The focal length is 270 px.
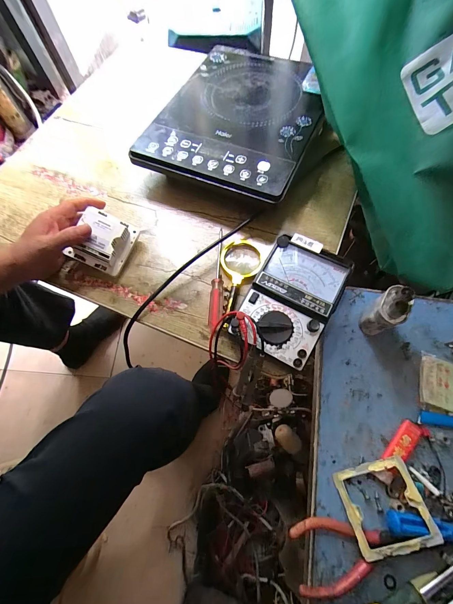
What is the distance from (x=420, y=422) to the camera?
34.7 centimetres

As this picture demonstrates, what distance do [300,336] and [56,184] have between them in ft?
1.748

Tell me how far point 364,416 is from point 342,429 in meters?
0.035

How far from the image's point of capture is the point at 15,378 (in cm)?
85.3

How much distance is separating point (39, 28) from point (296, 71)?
1.171 m

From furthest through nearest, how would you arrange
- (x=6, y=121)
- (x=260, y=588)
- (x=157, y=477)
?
(x=6, y=121)
(x=157, y=477)
(x=260, y=588)

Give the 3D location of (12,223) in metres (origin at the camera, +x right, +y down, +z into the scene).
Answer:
(-0.388, -0.143, 0.493)

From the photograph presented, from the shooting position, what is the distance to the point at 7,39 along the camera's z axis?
1.156 m

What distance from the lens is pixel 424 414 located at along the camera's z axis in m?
0.349

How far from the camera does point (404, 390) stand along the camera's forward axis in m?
0.362

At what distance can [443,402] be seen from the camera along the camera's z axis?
13.73 inches

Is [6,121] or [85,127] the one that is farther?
[6,121]

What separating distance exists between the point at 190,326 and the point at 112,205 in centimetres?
28.2

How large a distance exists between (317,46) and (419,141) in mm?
202

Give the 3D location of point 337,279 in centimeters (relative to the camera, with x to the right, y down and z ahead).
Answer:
(15.2, -3.0, 37.4)

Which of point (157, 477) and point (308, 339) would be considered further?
point (157, 477)

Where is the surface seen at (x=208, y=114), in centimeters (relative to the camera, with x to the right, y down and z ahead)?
(-3.2, -34.1, 49.4)

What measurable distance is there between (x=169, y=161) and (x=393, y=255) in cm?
40.4

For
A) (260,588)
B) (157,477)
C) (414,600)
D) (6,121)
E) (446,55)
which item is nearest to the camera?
(414,600)

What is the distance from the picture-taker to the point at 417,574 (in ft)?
0.985

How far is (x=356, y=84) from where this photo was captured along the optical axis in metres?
0.392

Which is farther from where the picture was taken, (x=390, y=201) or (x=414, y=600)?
(x=390, y=201)

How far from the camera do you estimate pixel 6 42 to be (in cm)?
117.9
